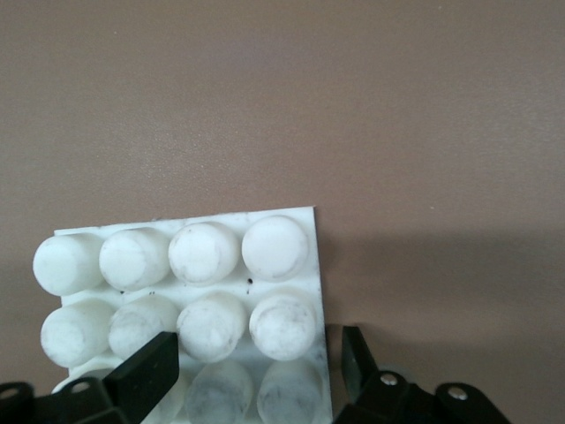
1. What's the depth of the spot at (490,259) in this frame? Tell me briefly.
The depth of the spot at (490,259) is 0.147 meters.
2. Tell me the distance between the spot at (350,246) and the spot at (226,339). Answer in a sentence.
The distance of the spot at (350,246) from the spot at (226,339) is about 0.067 meters.
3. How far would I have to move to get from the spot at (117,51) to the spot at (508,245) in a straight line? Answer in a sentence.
The actual distance between the spot at (117,51) and the spot at (508,245) is close to 0.203 meters.
